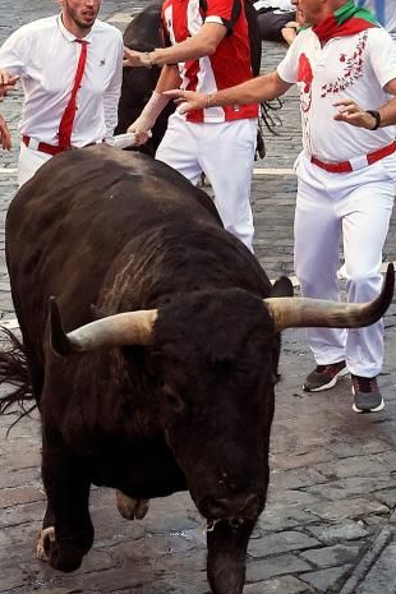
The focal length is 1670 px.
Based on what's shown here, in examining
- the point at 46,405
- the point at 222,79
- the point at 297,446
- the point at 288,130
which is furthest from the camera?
the point at 288,130

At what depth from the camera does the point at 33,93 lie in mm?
9301

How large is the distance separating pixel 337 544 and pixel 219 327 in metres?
1.95

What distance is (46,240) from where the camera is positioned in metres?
7.20

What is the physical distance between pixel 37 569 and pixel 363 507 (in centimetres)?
151

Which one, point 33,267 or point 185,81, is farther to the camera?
point 185,81

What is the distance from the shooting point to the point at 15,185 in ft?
43.5

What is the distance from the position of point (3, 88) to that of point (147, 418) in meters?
3.53

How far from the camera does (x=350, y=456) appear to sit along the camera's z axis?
8019 mm

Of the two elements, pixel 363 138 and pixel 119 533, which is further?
pixel 363 138

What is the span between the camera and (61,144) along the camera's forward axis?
9370 millimetres

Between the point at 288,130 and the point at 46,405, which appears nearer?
the point at 46,405

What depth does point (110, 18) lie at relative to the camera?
66.1ft

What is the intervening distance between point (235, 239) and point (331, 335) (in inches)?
103

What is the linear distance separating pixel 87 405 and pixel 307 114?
3.04m

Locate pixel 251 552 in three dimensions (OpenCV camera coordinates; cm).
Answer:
(22, 105, 688)

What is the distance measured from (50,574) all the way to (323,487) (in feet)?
4.86

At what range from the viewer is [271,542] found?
7.00 m

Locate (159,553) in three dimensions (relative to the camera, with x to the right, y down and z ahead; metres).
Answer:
(-0.16, 1.06, 6.92)

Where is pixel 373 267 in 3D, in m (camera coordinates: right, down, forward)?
(0.89, -0.15, 8.45)

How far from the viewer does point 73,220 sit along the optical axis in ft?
23.0

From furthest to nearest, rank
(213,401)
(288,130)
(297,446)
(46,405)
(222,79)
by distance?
(288,130), (222,79), (297,446), (46,405), (213,401)

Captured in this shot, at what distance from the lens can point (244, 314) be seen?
17.7ft
